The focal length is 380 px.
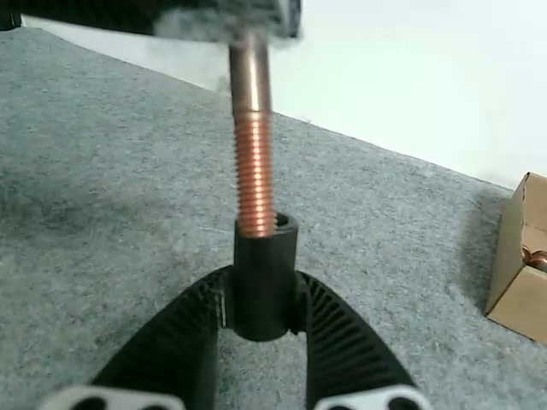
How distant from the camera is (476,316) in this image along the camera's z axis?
0.273 meters

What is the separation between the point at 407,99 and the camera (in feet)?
1.399

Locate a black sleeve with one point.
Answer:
(263,286)

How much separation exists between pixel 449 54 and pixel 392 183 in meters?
0.139

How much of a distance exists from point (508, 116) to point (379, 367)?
0.391 metres

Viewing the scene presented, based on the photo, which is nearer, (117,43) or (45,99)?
(45,99)

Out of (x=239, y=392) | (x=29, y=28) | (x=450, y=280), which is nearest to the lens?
(x=239, y=392)

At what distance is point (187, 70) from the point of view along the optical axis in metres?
0.538

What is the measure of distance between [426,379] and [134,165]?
0.298 meters

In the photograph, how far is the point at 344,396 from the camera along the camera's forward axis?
76mm

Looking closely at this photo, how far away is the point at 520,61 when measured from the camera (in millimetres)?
364

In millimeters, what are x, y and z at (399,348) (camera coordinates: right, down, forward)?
(73, 89, 242)

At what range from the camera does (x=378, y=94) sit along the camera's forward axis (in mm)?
438

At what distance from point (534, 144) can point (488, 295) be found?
0.640 feet

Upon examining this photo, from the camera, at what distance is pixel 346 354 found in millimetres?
89

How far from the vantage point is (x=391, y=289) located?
11.10 inches

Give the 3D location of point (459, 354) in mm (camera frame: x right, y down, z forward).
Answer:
(111, 95, 244)

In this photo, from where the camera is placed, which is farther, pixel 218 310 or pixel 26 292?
pixel 26 292
